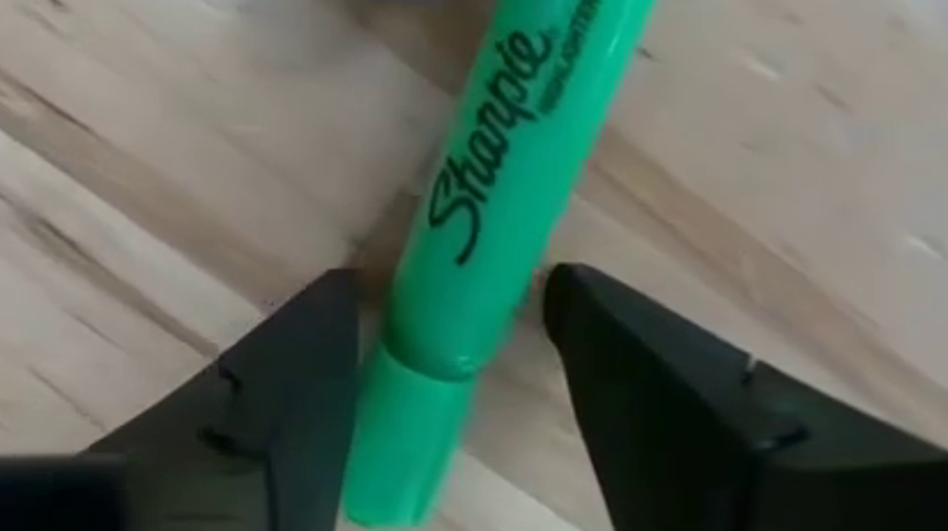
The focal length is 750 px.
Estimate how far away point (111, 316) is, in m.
0.10
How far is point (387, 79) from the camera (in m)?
0.09
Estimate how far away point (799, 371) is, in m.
0.10
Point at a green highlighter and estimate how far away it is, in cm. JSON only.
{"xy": [534, 120], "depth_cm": 7.9}
